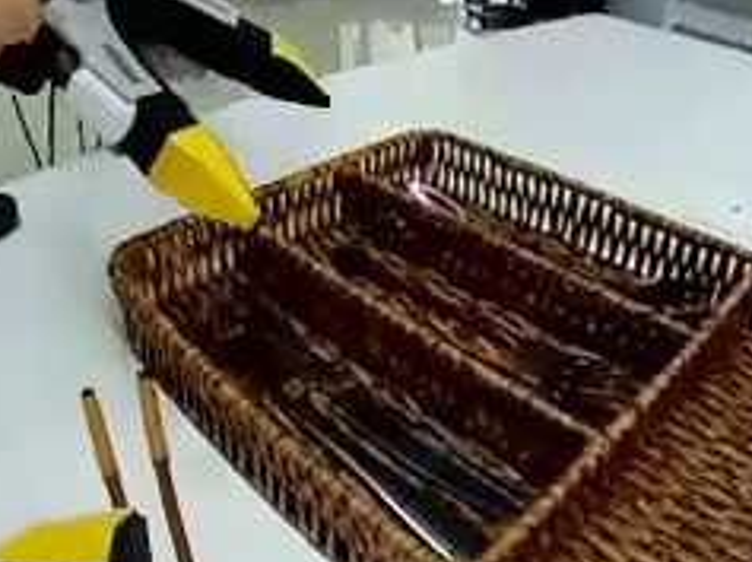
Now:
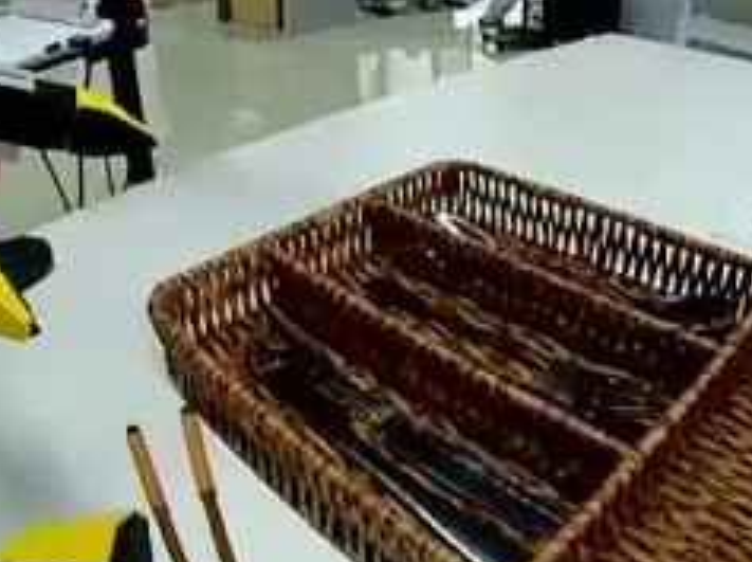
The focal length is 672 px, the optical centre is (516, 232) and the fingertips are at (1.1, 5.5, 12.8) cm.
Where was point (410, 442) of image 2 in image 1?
[370, 417]
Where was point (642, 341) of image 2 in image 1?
[613, 323]
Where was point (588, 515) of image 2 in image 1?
[551, 501]
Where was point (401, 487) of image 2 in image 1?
[358, 463]
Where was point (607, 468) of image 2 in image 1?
[573, 452]
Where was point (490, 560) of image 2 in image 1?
[447, 543]
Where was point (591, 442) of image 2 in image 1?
[557, 425]
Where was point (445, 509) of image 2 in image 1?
[403, 488]
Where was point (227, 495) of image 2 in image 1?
[180, 464]
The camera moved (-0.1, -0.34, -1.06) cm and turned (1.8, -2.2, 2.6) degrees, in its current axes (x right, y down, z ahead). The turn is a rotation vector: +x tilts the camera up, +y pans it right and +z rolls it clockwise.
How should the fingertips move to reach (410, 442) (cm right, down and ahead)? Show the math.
Match in image 1: (370, 417)
Lens distortion: small
With the camera's turn undone = (370, 417) rotated by (-1.8, 2.2, -2.6) degrees = (405, 444)
Shift in x = 405 - 410 = -5 px, too small to triangulate
Depth by eye ≈ 29.9 cm
Right of the camera ≈ -4.9 cm
Down from the camera ≈ 9.8 cm
From the fingertips = (right, down, depth) - fingertips = (-4.9, 9.8, 29.9) - (1.1, 5.5, 12.8) = (-6.0, 4.3, 17.1) cm
Between the fingers? no
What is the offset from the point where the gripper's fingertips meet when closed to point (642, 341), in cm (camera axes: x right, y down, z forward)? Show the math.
Match in image 1: (613, 323)
Lens distortion: small
With the camera's turn undone = (613, 323) rotated by (-1.8, 2.2, -2.6) degrees = (645, 340)
Shift in x = 645 - 642 = 3 px, too small to triangulate
Depth by eye ≈ 32.9 cm
Right of the camera = (x - centre x) × depth / focal length = (642 - 516) × 32.9 / 672 = 6.2 cm
Down from the camera = (y - centre y) × depth / focal length = (341 - 232) × 32.9 / 672 = 5.3 cm
From the fingertips = (right, down, depth) - fingertips = (6.2, 5.3, 32.9) - (1.1, 5.5, 12.8) = (5.1, -0.2, 20.1) cm
Between the fingers? no
